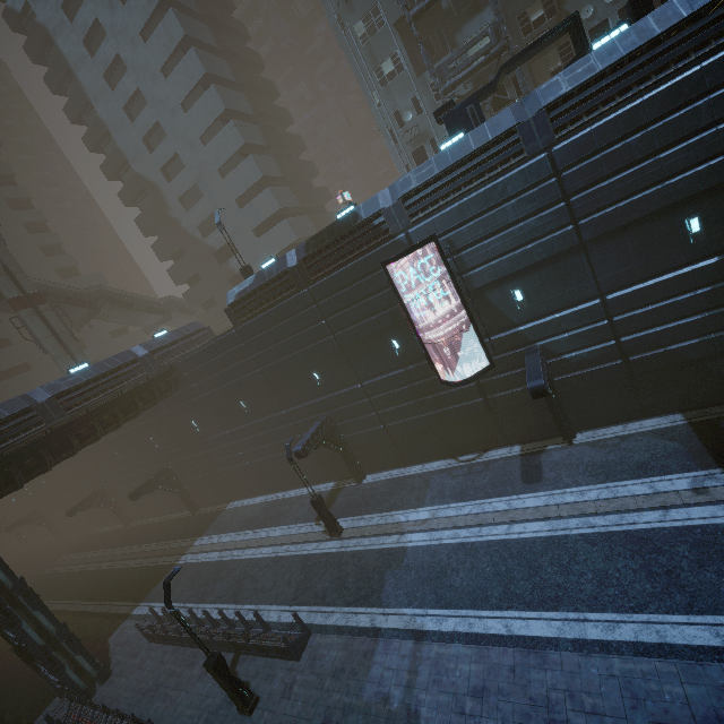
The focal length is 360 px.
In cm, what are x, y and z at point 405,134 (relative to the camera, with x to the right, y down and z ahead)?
(321, -1680, 2669)

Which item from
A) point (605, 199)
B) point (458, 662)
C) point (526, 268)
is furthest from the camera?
point (526, 268)

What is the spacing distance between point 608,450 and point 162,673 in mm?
22064

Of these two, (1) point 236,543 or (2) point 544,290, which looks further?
(1) point 236,543

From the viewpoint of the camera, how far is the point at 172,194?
36.3 metres

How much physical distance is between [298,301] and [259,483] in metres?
15.7

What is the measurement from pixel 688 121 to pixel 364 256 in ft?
39.5

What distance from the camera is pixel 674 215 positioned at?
41.9ft

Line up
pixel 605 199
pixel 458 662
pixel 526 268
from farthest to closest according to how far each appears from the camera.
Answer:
pixel 526 268, pixel 605 199, pixel 458 662

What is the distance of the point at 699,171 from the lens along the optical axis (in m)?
11.9

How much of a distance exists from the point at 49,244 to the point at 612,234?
2292 inches

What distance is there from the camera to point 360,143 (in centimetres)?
5741

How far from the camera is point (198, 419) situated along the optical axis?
27172 millimetres

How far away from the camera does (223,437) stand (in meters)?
26.7

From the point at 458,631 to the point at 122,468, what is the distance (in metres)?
34.1

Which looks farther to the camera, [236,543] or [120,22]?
[120,22]

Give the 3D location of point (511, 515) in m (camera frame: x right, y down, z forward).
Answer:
(6.09, 6.23, 14.72)

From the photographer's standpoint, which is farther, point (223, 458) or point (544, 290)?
point (223, 458)

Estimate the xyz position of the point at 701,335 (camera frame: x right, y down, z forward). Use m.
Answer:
(13.08, -1.02, 13.93)

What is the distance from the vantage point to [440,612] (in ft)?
41.1

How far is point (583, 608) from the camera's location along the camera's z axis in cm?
1052

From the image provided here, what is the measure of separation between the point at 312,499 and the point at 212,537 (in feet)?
40.5

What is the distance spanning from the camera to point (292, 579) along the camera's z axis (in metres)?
17.8
